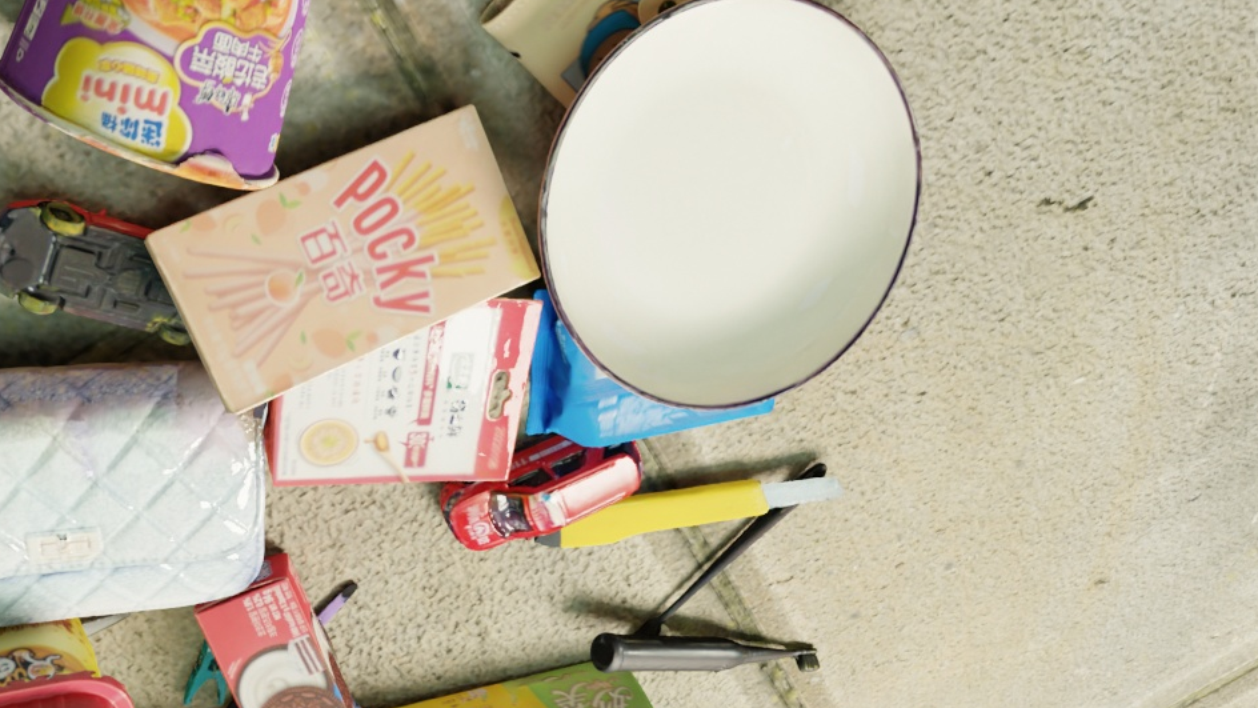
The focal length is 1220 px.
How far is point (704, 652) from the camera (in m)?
0.839
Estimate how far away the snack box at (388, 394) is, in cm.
62.1
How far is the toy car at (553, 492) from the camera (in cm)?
70.3
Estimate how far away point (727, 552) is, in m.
0.806
